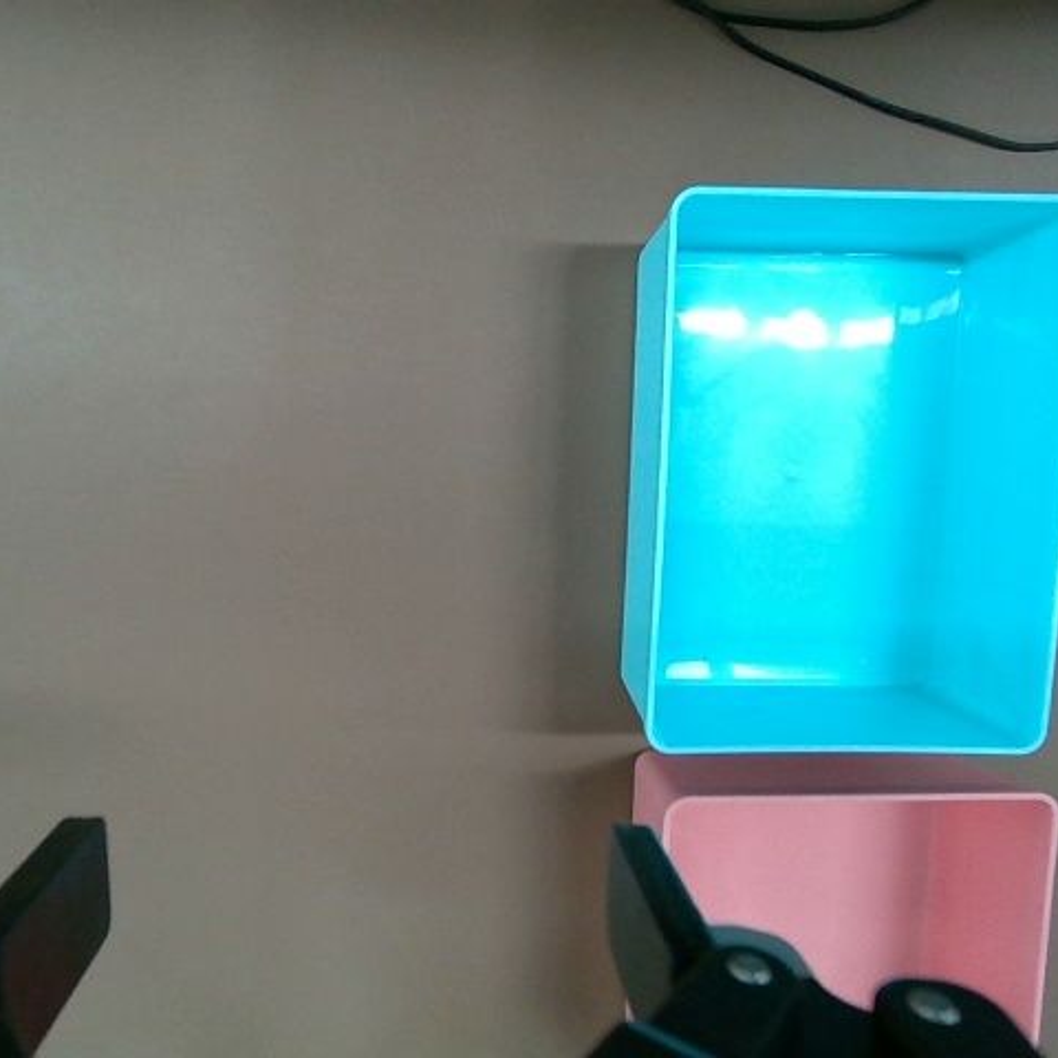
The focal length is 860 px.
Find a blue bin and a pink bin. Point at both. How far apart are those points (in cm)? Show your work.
Blue bin: at (865, 358), depth: about 57.1 cm
Pink bin: at (889, 865), depth: about 61.2 cm
Offset across the image: about 36.1 cm
Depth offset = 61.2 - 57.1 = 4.1 cm
Total distance = sqrt(offset across the image^2 + depth offset^2) = sqrt(36.1^2 + 4.1^2) = 36.3 cm
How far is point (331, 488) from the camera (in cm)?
57.5
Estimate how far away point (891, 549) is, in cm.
58.7
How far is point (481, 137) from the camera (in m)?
0.55
